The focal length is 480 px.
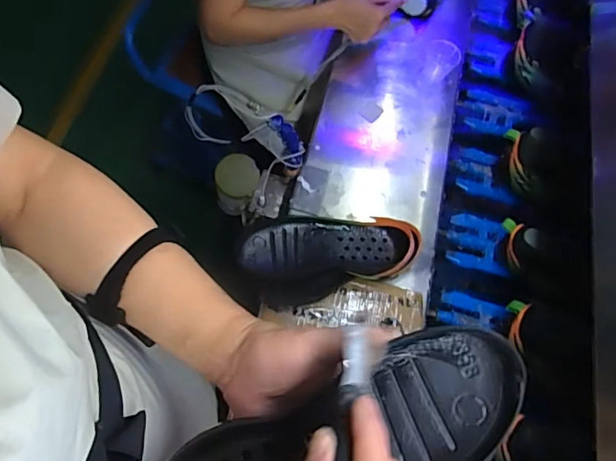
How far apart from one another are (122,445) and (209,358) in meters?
0.084

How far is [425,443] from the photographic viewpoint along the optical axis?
0.321 m

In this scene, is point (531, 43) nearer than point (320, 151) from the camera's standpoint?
No

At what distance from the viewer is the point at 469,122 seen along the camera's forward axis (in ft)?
3.119

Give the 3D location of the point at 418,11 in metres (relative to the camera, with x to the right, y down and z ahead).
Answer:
(0.216, -0.438, 0.958)

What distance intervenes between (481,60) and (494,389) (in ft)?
2.962

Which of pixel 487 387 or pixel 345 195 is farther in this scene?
pixel 345 195

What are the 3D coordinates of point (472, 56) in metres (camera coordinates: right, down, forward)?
(0.349, -0.376, 1.046)

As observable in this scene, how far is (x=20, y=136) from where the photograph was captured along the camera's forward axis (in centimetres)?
35.7

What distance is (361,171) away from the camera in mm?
835

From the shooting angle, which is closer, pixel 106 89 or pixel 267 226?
pixel 267 226

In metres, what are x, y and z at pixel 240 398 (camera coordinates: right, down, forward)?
(-0.050, 0.122, 0.351)

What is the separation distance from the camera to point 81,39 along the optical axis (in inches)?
61.19

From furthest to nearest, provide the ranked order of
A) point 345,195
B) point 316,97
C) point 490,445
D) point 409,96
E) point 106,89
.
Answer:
point 106,89, point 316,97, point 409,96, point 345,195, point 490,445

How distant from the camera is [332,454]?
0.249 meters

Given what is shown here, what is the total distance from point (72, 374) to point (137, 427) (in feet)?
0.378

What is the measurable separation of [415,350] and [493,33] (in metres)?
0.996

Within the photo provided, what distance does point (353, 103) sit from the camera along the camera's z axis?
897 mm

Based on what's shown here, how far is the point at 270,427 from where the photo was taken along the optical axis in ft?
1.066

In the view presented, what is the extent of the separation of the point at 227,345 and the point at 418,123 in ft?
2.162

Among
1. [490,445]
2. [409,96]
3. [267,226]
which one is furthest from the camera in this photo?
[409,96]

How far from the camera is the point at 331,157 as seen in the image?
2.760ft

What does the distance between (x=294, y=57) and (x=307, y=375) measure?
0.868 m
